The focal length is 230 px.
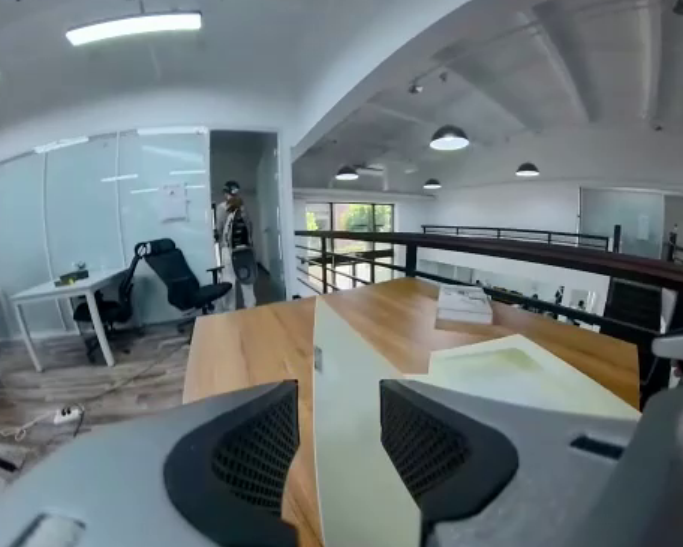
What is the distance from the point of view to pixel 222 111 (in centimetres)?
223.1

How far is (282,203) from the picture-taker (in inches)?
111.24

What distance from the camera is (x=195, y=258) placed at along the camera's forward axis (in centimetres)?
241.7

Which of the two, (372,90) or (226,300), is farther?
(226,300)

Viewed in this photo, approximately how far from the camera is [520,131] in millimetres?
4003

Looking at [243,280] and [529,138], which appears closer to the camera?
[243,280]

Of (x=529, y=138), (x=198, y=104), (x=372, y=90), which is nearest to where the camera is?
(x=372, y=90)

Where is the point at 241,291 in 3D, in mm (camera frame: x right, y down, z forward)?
(-1257, 228, 2712)

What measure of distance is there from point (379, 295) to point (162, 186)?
272.5cm

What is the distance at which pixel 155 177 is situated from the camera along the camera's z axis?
202.7 cm

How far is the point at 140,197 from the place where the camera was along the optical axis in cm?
198.2

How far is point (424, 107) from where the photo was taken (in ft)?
12.21

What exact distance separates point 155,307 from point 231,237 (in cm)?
134.8

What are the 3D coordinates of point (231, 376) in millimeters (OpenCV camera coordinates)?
(-235, 221, 430)

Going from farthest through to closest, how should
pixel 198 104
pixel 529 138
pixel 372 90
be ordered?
1. pixel 529 138
2. pixel 198 104
3. pixel 372 90

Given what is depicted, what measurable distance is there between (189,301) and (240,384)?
204.4 cm

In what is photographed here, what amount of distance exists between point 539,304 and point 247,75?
3681mm

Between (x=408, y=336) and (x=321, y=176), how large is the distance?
19.916 ft

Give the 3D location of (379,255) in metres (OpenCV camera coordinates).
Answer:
(1.415, -0.671, 8.255)

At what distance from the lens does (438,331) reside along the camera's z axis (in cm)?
58.8

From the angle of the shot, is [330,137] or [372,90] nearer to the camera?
[372,90]

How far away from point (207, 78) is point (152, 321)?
10.205ft

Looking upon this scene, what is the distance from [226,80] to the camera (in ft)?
7.03
